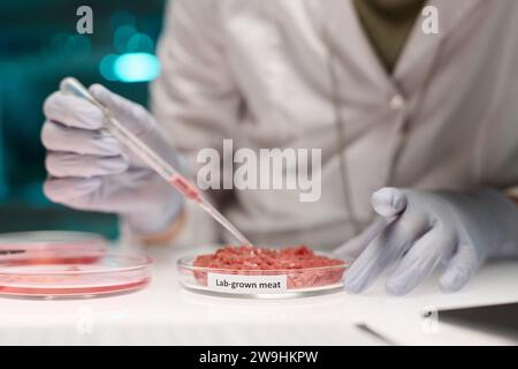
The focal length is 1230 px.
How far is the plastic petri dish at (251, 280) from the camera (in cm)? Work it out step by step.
Edges: (178, 273), (342, 284)
Actual size ≈ 8.6 cm
Size in pixels = √((342 - 178)² + (284 - 273)²) = 164 px
Distance = focal length · actual size / size in pixels = 1230 · 8.6 / 164 = 64.5 cm
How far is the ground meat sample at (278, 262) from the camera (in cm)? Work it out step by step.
Edges: (193, 265), (345, 268)
Actual size ≈ 8.1 cm
Size in pixels = √((345 - 193)² + (268 - 265)²) = 152 px
Distance = focal length · actual size / size in pixels = 1230 · 8.1 / 152 = 65.5 cm
